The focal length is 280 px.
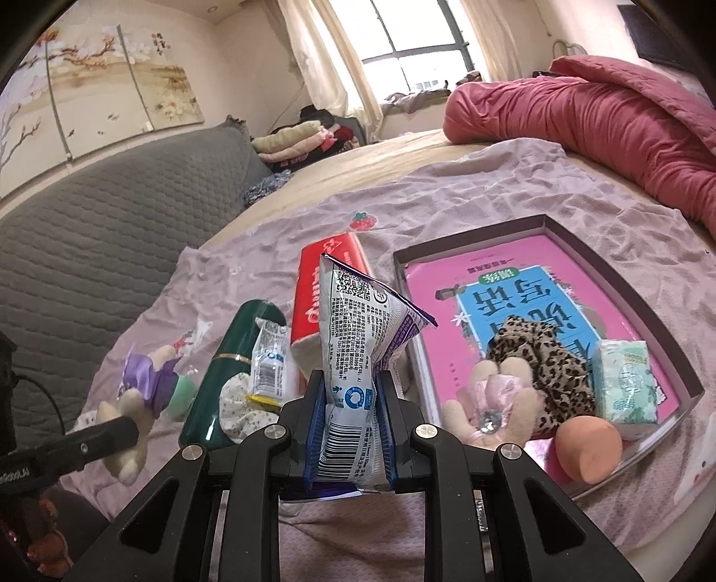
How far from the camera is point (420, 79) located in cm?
250.3

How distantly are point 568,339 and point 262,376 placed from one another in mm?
271

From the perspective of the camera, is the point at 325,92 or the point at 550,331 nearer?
the point at 550,331

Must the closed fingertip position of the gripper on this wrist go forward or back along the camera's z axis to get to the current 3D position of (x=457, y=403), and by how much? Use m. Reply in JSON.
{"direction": "forward", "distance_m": 0.045}

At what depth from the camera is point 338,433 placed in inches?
3.72

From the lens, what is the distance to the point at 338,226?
0.557 m

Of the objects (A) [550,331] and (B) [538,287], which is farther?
(B) [538,287]

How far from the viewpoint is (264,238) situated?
26.57 inches

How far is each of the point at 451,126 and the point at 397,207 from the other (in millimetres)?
725

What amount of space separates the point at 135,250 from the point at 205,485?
3.111 feet

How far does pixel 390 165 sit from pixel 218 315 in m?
0.786

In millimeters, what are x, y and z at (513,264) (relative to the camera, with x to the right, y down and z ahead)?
(190, -49, 286)

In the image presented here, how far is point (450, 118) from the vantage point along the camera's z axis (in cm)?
87.8

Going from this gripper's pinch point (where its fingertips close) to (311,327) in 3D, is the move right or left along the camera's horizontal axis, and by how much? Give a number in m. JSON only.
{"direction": "left", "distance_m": 0.030}

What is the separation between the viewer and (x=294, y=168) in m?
1.773

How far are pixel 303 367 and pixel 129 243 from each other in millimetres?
873

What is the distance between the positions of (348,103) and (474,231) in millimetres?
2652

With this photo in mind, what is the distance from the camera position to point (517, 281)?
0.871 ft

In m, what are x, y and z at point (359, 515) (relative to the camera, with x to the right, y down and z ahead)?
(0.004, 0.145, 0.153)

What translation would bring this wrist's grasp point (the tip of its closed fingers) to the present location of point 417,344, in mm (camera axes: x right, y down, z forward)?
(59, -1, 124)

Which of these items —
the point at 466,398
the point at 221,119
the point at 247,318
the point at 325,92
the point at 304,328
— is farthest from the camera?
the point at 325,92

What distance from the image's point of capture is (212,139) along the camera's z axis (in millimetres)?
1248

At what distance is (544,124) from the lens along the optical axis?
22.01 inches

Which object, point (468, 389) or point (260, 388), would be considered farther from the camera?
point (260, 388)

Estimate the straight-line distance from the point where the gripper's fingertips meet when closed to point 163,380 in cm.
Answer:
11.5

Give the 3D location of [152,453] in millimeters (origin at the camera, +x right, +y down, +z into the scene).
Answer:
(-254, 186, 243)

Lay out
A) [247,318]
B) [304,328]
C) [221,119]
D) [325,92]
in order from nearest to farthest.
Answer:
[304,328], [247,318], [221,119], [325,92]
